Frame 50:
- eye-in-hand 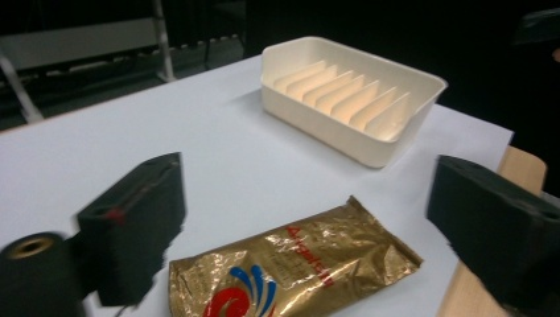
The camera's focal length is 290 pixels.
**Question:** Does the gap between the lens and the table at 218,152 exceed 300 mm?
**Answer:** Yep

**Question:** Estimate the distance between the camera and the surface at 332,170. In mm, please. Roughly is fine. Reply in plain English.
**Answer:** Around 358 mm.

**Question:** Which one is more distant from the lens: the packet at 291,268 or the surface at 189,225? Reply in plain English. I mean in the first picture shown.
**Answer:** Farther: the surface at 189,225

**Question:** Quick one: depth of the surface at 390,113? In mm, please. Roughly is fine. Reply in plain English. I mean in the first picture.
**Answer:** It's roughly 375 mm from the lens.

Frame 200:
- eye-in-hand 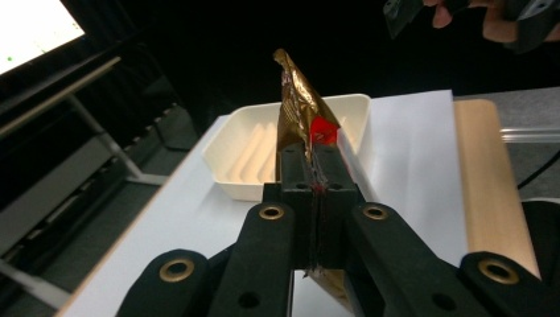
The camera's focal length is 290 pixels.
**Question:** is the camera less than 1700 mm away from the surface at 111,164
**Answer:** Nope

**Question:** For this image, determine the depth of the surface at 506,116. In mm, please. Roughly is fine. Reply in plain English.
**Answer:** Maybe 1231 mm.

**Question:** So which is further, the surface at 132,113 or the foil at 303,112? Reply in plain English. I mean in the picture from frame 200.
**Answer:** My answer is the surface at 132,113.

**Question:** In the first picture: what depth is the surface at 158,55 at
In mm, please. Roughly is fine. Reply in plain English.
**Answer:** The camera is 2172 mm from the surface at 158,55.

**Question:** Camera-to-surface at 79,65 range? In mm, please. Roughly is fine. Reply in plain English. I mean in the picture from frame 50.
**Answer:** Depth: 1859 mm.

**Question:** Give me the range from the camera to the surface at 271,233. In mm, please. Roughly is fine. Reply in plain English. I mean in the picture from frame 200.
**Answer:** The depth is 66 mm.

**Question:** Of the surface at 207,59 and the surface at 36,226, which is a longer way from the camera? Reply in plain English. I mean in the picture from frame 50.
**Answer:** The surface at 207,59 sits farther back.

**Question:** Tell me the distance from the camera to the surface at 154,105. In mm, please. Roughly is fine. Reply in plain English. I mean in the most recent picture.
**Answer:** I'd say 2359 mm.

